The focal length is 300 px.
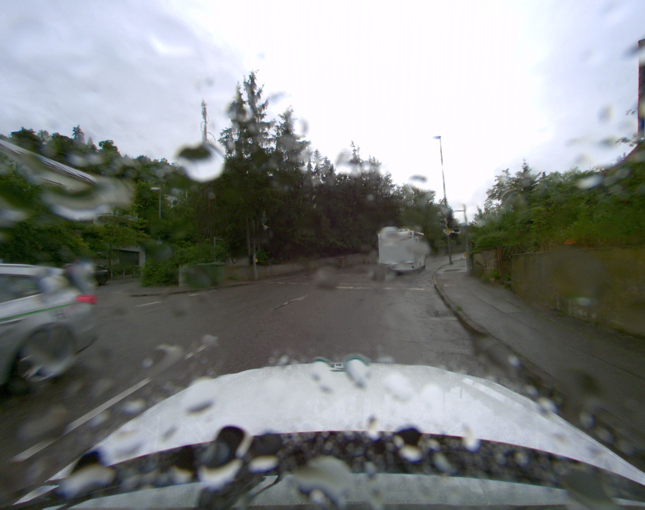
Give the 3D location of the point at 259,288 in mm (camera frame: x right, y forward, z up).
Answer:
(-2722, 13103, -1444)

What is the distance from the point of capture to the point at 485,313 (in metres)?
6.43

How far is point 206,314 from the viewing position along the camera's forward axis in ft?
25.2

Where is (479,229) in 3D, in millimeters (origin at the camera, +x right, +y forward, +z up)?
(8686, 15985, 1383)

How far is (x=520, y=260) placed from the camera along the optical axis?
8153mm

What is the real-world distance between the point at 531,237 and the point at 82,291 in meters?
9.80

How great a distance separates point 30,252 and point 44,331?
24.2m

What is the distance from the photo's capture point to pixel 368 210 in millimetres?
32430

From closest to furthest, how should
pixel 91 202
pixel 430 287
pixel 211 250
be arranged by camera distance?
pixel 430 287
pixel 211 250
pixel 91 202

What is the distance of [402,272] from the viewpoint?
57.3 ft

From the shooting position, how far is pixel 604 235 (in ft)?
16.8

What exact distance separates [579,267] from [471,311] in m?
2.23

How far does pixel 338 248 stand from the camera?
30.1 meters

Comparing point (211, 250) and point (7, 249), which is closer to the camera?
point (211, 250)

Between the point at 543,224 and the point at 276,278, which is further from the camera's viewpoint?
the point at 276,278

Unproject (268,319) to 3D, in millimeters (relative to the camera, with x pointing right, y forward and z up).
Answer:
(-1257, 7097, -1482)

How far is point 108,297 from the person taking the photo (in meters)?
4.60

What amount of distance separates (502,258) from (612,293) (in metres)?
5.71

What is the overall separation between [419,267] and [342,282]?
7367 millimetres

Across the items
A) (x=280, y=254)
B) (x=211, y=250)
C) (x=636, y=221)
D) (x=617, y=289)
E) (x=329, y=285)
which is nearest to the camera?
(x=617, y=289)

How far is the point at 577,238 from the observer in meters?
5.81

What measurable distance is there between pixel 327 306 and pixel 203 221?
443 inches

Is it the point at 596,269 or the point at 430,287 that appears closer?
the point at 596,269
